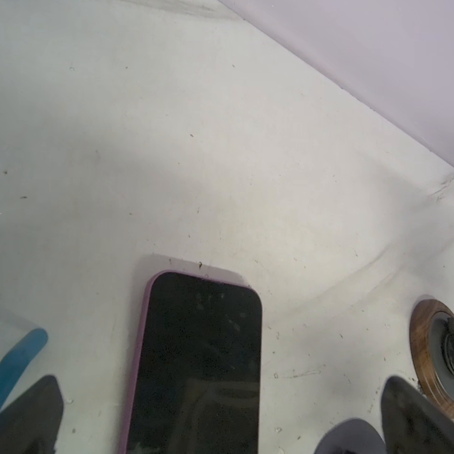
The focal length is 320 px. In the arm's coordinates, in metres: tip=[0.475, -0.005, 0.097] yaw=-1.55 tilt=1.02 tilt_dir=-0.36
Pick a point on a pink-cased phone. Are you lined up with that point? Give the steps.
Pink-cased phone: at (197, 376)
Spot straight below the gripper: (150, 387)
Offset right in the picture ≈ 0.024 m
Offset up in the picture ≈ 0.004 m
Picture right, in the arm's axes = (cos(yaw), sin(yaw)) = (cos(-1.55), sin(-1.55)) = (0.021, -1.000)
Picture up, in the arm's axes = (-sin(yaw), cos(yaw)) = (1.000, 0.021)
Move = offset right · picture right + offset up · picture up = 0.024 · (0.021, -1.000) + 0.004 · (1.000, 0.021) = (0.005, -0.024) m
Target = tip + move = (0.475, -0.005) + (0.005, -0.024) = (0.480, -0.029) m
Distance to move = √(0.005² + (-0.024)²) = 0.025 m
Lined up (within 0.02 m)? 0.025 ≥ 0.02, so no
